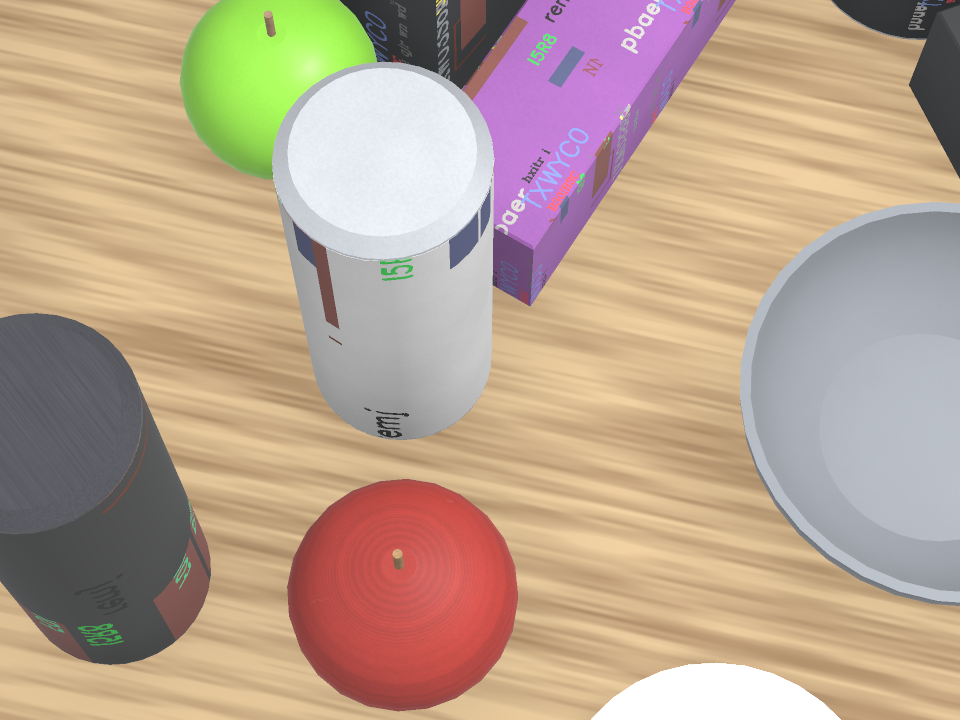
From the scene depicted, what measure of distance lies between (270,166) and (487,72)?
0.228 feet

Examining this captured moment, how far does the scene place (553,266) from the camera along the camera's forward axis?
60.7cm

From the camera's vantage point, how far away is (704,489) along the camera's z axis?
58.7 cm

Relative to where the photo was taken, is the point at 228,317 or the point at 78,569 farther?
the point at 228,317

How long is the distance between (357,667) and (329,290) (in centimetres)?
10.0

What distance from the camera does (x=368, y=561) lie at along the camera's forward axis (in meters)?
0.520

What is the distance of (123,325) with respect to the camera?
0.606 metres

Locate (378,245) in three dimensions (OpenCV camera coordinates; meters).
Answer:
(-0.024, -0.027, 0.470)

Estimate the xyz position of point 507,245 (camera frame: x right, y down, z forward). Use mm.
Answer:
(8, -33, 578)

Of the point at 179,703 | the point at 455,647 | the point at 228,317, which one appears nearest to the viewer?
the point at 455,647

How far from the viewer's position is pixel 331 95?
483mm

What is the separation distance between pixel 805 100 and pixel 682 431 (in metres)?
0.119

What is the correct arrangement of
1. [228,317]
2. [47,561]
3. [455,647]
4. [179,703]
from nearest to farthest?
[47,561], [455,647], [179,703], [228,317]

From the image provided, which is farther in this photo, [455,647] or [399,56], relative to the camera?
[399,56]

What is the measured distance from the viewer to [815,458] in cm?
58.4

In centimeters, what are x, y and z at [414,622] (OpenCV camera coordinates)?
(-1.7, 6.7, 51.6)

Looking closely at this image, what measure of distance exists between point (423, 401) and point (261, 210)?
0.097m

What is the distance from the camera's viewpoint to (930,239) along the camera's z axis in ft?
1.933

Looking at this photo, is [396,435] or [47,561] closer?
[47,561]

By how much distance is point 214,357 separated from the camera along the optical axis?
0.602m

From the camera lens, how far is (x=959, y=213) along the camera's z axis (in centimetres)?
57.9

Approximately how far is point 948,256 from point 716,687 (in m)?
0.145

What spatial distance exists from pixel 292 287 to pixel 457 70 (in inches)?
3.33
